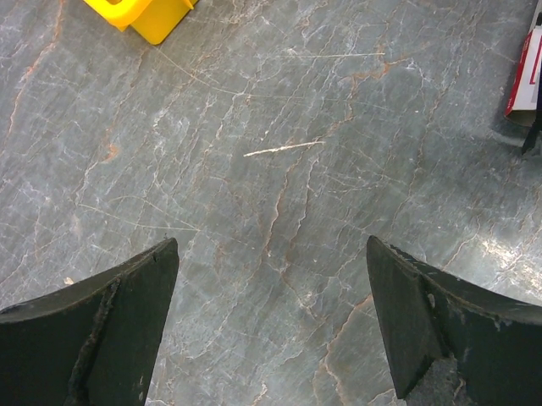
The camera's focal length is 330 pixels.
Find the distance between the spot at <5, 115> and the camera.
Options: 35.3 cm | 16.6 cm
35.3 cm
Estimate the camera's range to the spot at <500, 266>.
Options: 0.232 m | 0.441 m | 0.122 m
0.232 m
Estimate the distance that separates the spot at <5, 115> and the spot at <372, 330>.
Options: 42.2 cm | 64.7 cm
42.2 cm
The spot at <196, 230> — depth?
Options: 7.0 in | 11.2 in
11.2 in
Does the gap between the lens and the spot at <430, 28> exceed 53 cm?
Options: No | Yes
No
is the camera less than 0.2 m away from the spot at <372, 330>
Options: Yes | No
No
